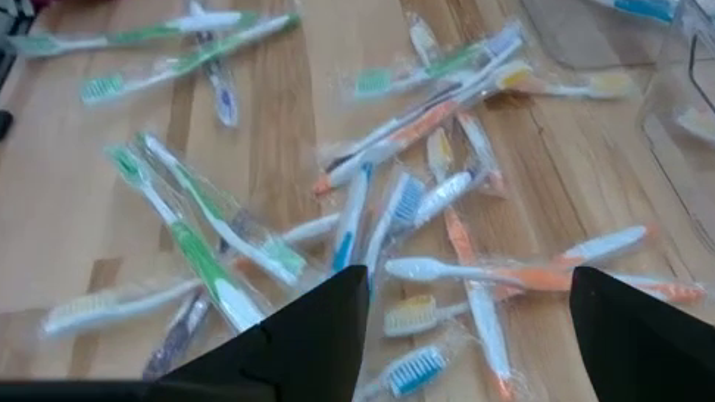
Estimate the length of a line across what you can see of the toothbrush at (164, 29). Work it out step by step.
Actual size ~ 19.2 cm
Endpoints: (13, 48), (257, 18)
Apparent size = sqrt((257 - 13)**2 + (48 - 18)**2) = 246 px
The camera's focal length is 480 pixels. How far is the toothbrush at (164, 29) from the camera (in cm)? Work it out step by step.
Distance from the camera = focal length * actual size / apparent size = 480 * 19.2 / 246 = 37.5 cm
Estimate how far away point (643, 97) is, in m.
0.39
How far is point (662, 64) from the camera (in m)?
0.41
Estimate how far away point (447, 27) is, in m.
0.43
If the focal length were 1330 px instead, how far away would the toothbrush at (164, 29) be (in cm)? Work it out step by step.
Distance from the camera = focal length * actual size / apparent size = 1330 * 19.2 / 246 = 103.8 cm
